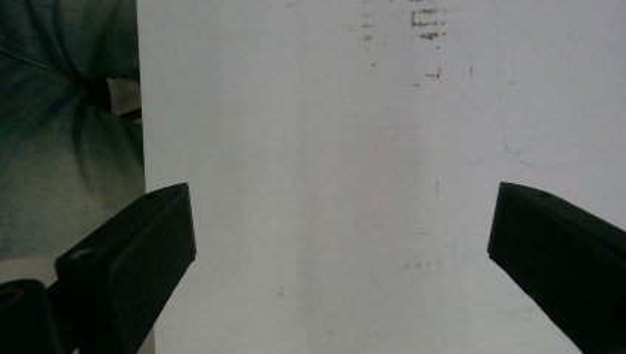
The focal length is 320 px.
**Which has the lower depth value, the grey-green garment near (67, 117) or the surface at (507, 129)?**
the surface at (507, 129)

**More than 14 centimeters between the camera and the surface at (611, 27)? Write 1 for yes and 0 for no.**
1

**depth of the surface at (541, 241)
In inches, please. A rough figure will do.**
approx. 3 inches

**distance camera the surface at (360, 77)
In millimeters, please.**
approx. 267 millimeters

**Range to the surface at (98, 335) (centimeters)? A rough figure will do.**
approx. 6 centimeters

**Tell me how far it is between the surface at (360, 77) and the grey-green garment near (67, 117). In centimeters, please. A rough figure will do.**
approx. 33 centimeters

